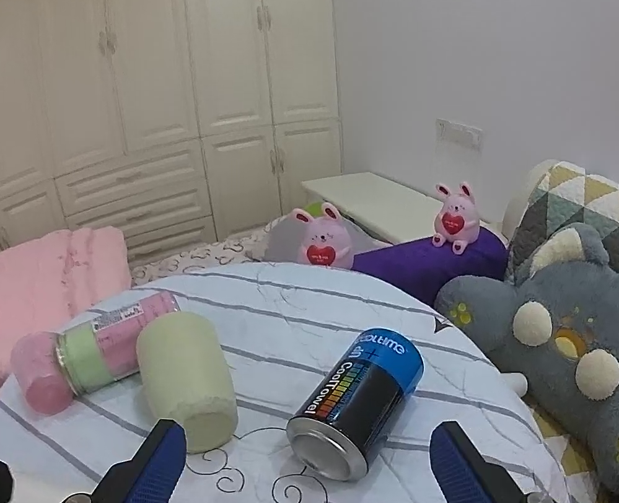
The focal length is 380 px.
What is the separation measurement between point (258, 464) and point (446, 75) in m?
1.459

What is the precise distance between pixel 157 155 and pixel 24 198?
2.451 feet

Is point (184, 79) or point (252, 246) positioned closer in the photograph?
point (252, 246)

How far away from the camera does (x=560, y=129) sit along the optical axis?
912 mm

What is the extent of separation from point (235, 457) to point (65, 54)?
2.002m

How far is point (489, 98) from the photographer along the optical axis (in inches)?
45.01

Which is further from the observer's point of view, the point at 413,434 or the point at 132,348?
the point at 132,348

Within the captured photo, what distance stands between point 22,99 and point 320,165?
1.695 m

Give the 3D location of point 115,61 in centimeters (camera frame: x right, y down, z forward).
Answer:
(-92.8, -99.4, 155.3)

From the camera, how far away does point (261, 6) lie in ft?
5.677

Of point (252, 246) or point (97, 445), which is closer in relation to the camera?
point (97, 445)

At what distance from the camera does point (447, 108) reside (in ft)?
4.426

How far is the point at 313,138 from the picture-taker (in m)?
2.137

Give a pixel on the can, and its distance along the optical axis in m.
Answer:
[355, 403], 0.232 m

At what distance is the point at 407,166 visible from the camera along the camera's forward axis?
1680 mm

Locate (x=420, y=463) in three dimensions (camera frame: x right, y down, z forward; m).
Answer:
(0.083, 0.152, 0.241)

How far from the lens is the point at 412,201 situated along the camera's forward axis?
1.545 m

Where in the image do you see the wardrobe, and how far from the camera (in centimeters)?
(115, 89), 160.8 centimeters

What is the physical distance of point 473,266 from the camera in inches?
33.50
